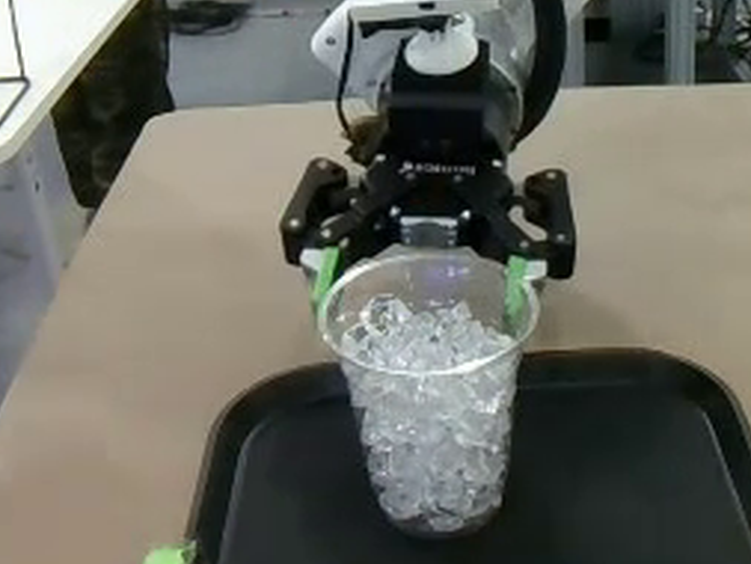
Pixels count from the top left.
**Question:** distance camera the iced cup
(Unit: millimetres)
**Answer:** About 455 mm

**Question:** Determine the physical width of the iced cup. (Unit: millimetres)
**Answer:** About 70 mm

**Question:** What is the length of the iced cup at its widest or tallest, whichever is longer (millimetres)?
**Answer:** About 121 mm

